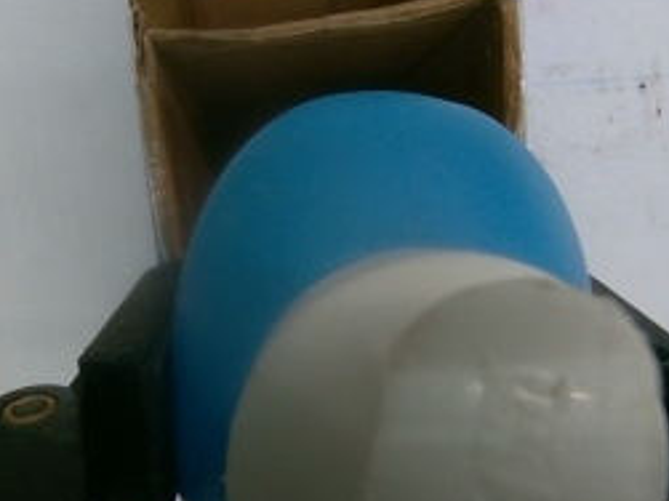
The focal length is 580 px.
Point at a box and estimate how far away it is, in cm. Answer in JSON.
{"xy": [403, 33], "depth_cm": 17.0}
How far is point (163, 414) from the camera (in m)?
0.08
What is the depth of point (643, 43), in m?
0.32
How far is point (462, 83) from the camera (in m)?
0.19
